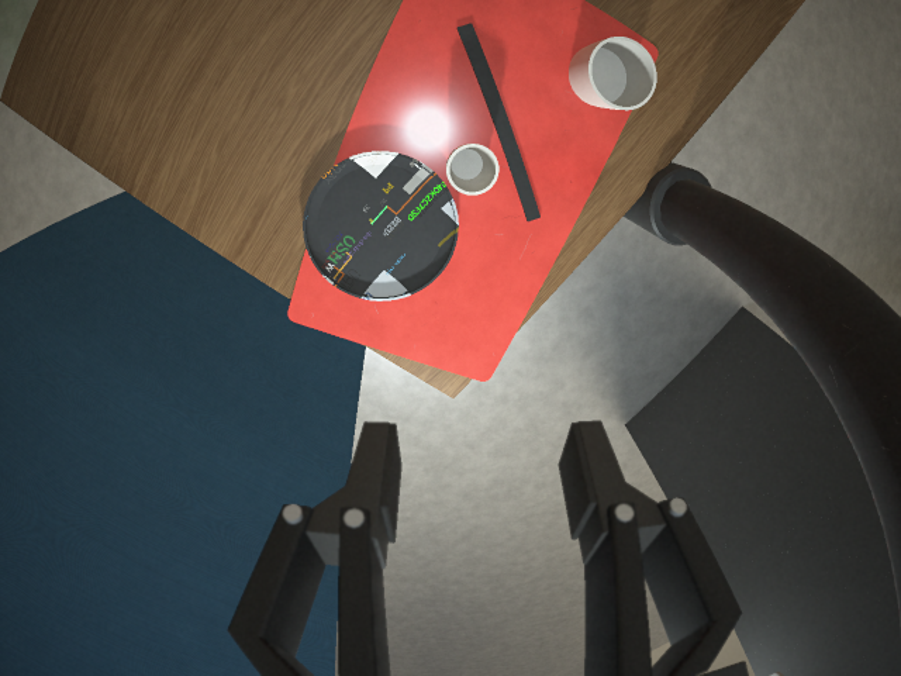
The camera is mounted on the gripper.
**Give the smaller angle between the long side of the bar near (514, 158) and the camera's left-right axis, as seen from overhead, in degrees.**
69 deg.

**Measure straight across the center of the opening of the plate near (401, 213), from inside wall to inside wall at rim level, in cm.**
15 cm.

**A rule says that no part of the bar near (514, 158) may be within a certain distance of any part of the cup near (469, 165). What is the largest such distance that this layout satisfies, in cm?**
2 cm.

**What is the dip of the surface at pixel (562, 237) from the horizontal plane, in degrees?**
3 deg.

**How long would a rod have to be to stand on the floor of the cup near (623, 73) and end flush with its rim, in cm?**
5 cm.

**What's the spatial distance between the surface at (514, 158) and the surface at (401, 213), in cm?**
12 cm.

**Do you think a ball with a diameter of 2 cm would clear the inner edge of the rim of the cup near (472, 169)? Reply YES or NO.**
YES.

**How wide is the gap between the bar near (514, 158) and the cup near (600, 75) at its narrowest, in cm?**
7 cm.

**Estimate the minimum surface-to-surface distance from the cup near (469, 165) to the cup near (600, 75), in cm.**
11 cm.

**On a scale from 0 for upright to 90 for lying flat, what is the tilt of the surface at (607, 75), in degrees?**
90 deg.

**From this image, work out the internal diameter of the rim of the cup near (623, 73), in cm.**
6 cm.

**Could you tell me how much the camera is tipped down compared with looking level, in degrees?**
60 deg.

